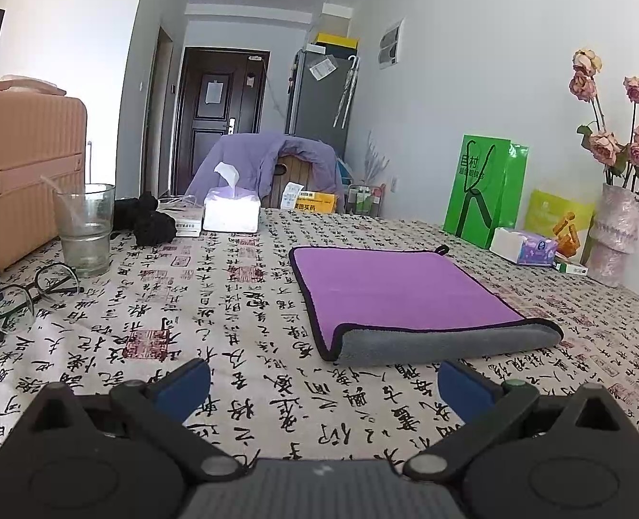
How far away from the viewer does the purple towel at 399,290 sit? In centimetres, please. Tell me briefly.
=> It's about 46.3 cm away.
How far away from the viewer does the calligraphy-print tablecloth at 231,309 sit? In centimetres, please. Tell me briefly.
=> It's about 36.6 cm away.
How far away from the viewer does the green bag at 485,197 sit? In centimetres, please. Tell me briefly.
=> It's about 79.9 cm away.
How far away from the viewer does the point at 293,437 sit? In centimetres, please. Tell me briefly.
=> It's about 20.9 cm away.
